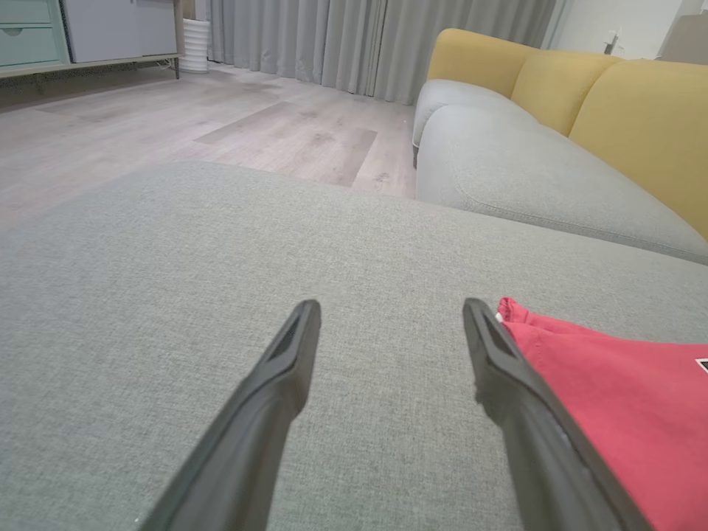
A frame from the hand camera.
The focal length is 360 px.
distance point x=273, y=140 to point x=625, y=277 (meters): 1.8
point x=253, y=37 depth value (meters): 3.5
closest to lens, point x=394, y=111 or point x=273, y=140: point x=273, y=140
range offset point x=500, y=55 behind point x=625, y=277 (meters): 2.1
